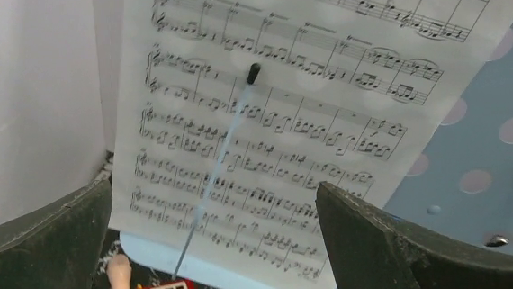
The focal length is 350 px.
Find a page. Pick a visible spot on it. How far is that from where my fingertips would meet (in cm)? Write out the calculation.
Where the fingertips would meet: at (213, 190), depth ≈ 14.9 cm
Page: at (367, 27), depth ≈ 19.6 cm
Forward = object depth - fingertip depth = 19.6 - 14.9 = 4.7 cm
Right of the fingertips ≈ 8.5 cm
Down from the fingertips ≈ -8.5 cm
Distance = sqrt(forward^2 + right^2 + down^2) = sqrt(4.7^2 + 8.5^2 + (-8.5)^2) = 12.9 cm
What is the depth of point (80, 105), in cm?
80.1
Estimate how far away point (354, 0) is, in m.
0.190
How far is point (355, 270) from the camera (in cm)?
10.8
